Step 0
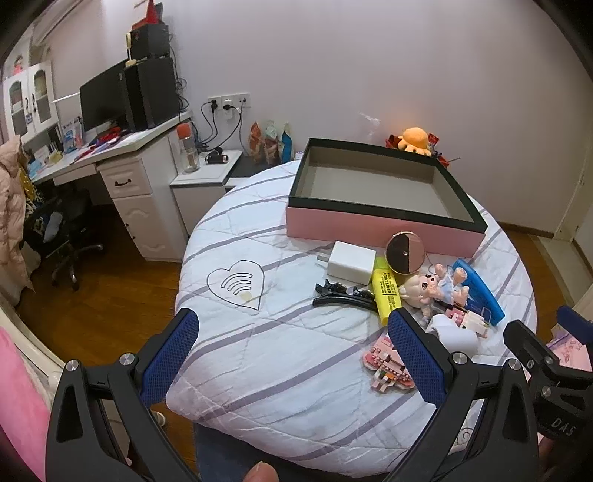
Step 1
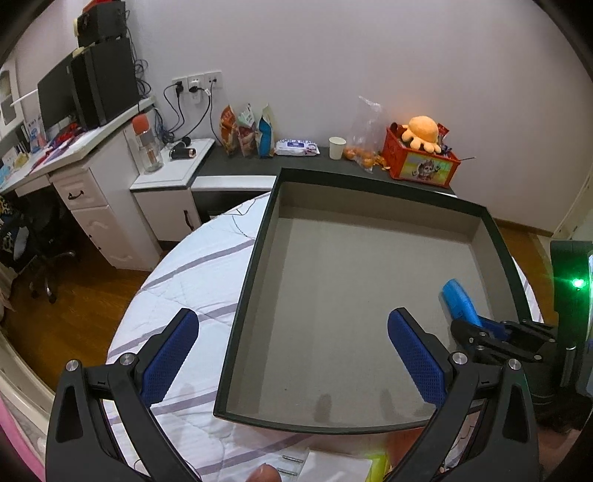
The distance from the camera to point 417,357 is 0.07 meters.
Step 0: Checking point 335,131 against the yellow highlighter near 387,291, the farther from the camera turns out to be point 335,131.
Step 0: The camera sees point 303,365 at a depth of 0.18 meters.
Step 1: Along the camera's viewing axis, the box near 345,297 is 0.21 meters out.
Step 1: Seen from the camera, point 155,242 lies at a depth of 1.04 meters.
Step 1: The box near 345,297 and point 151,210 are 0.99 meters apart.
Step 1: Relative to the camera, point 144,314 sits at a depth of 0.19 meters.
